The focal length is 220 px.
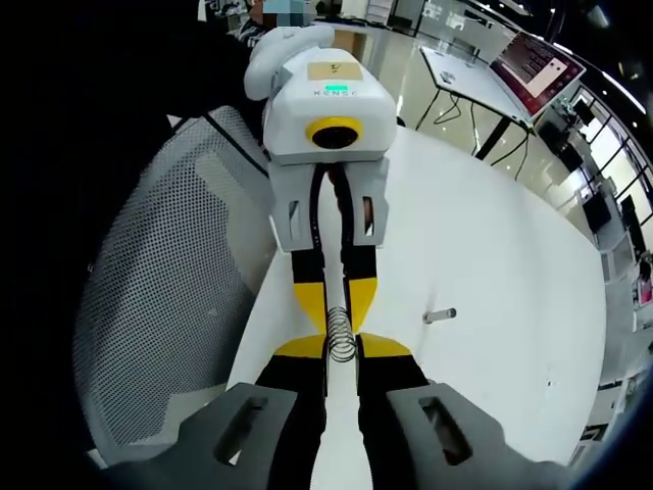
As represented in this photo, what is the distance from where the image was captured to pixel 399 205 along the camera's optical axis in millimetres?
327

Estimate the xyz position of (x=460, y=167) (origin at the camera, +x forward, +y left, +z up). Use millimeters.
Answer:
(390, -270, 159)

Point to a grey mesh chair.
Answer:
[162, 305]

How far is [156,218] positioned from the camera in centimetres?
14.5

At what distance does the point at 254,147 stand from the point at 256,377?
26.9cm

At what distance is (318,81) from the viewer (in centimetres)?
8.1

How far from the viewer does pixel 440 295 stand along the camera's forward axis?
0.883ft

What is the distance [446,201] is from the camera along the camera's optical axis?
0.343 m

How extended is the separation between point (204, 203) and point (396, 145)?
1.183ft

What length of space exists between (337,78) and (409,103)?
223.8 cm

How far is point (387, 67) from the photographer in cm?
202.7

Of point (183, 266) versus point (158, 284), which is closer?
point (158, 284)

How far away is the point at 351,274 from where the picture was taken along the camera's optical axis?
0.145 m

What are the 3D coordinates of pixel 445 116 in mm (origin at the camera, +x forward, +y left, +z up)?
(1643, -1068, 1207)

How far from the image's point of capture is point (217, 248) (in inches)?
8.70

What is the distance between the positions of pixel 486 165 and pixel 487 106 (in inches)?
6.10

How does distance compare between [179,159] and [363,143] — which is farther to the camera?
[179,159]

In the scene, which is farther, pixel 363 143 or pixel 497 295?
pixel 497 295
